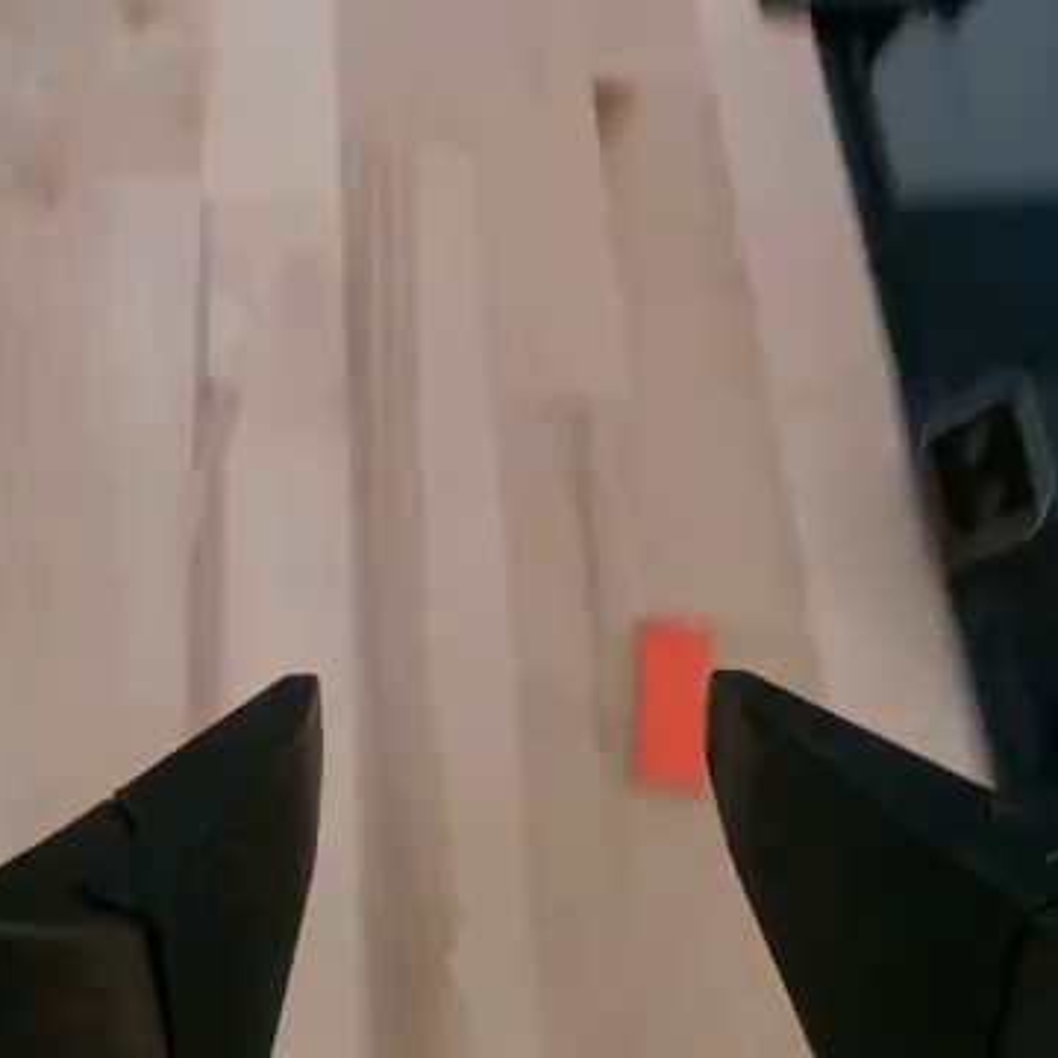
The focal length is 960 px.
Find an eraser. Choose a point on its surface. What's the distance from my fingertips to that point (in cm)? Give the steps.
Where the fingertips would meet: pixel (507, 705), depth: about 11.0 cm
Eraser: pixel (671, 700), depth: about 27.1 cm
Ahead = object depth - fingertip depth = 27.1 - 11.0 = 16.1 cm
Right of the fingertips: about 6.2 cm
Down from the fingertips: about 2.7 cm
Total distance = sqrt(ahead^2 + right^2 + down^2) = sqrt(16.1^2 + 6.2^2 + 2.7^2) = 17.5 cm
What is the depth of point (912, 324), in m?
0.33
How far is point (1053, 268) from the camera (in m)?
0.34
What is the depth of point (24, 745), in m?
0.26
